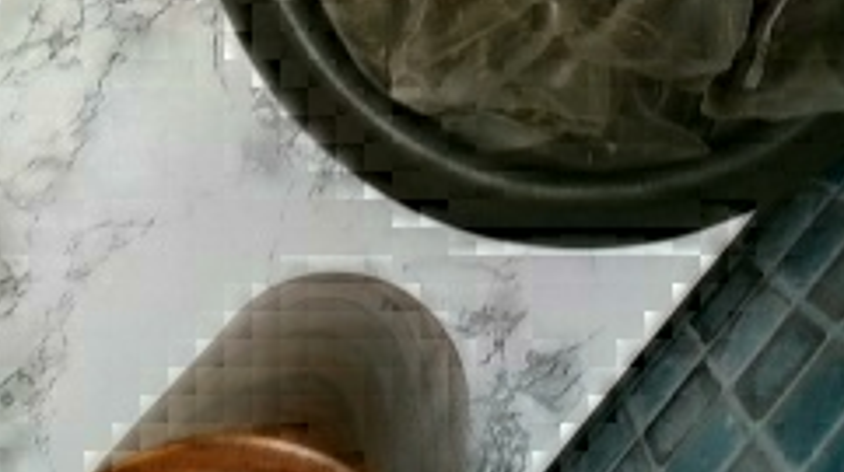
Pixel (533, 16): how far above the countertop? 5.8 inches
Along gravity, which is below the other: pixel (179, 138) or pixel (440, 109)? pixel (179, 138)
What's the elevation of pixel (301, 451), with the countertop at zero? 5.7 inches
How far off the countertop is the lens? 13.9 inches
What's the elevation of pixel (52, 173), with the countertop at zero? 0.0 inches
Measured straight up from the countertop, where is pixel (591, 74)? 5.7 inches
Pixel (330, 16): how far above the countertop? 5.6 inches
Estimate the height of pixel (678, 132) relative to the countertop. 5.6 inches
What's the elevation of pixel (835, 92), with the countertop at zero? 6.3 inches
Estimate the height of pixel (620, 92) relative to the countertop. 5.6 inches
